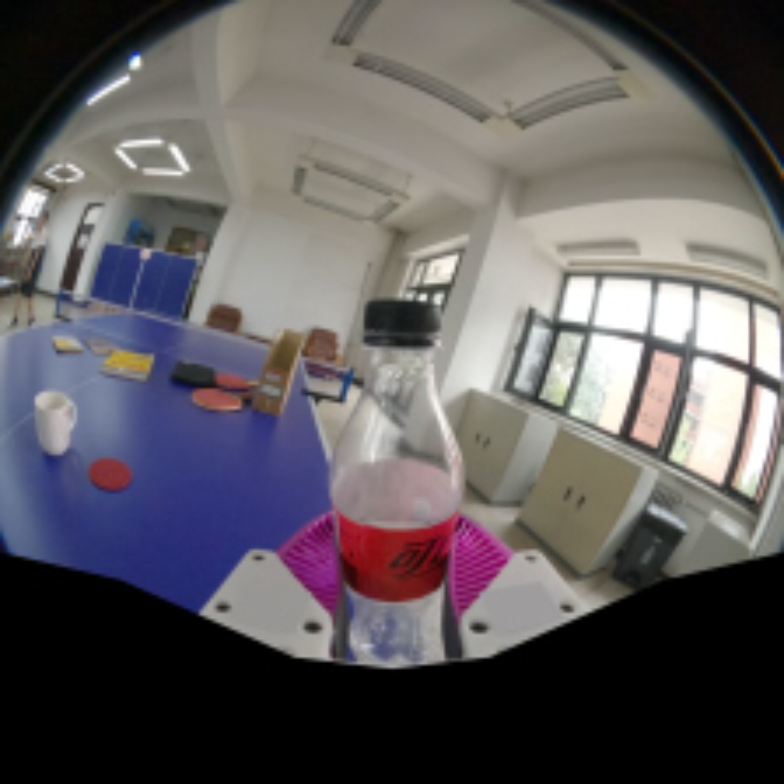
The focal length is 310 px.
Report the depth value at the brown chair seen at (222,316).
Approx. 528.6 centimeters.
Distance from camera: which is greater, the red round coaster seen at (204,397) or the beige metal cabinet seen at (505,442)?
The beige metal cabinet.
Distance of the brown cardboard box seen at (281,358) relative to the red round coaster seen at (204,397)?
Approx. 27.9 centimeters.
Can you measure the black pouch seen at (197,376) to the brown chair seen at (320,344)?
Approx. 549.9 centimeters.
